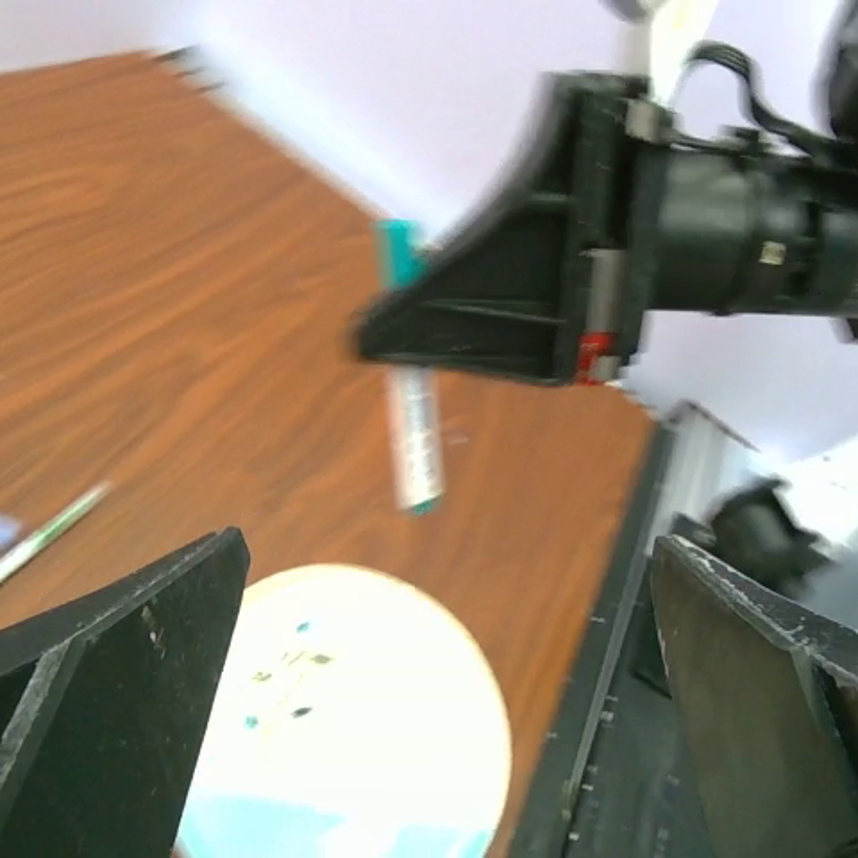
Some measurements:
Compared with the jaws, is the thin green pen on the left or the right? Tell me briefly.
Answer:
Left.
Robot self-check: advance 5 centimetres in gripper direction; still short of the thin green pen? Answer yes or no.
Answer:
yes
